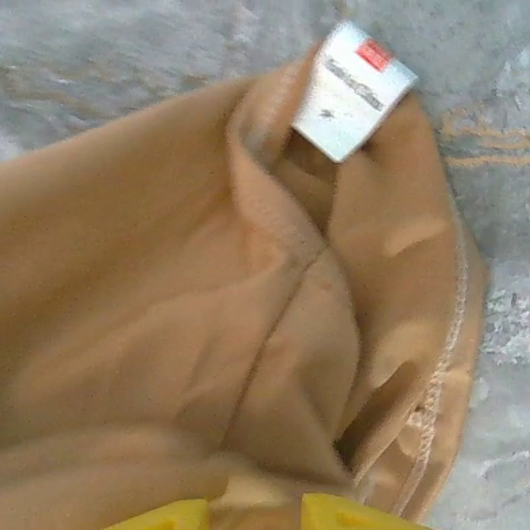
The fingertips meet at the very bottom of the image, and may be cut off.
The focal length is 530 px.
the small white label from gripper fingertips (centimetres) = 11.5
